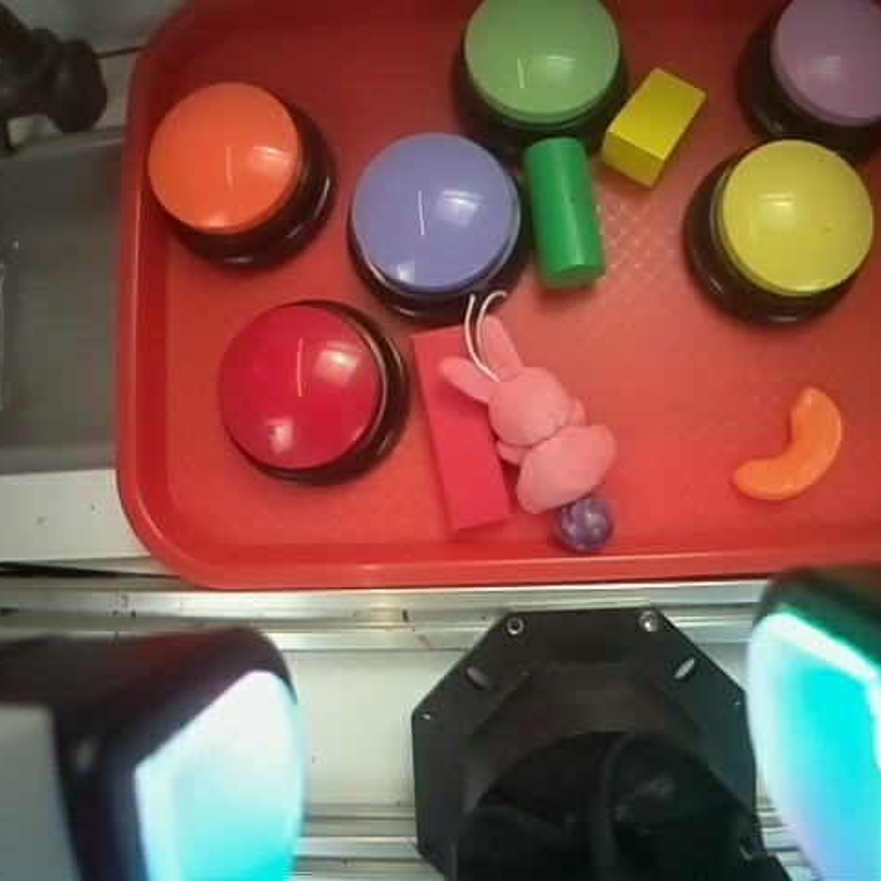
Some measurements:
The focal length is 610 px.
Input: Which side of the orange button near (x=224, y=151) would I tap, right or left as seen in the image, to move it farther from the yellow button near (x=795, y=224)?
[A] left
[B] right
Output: B
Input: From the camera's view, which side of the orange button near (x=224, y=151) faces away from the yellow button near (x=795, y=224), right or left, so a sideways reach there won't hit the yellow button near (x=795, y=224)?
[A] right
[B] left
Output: B
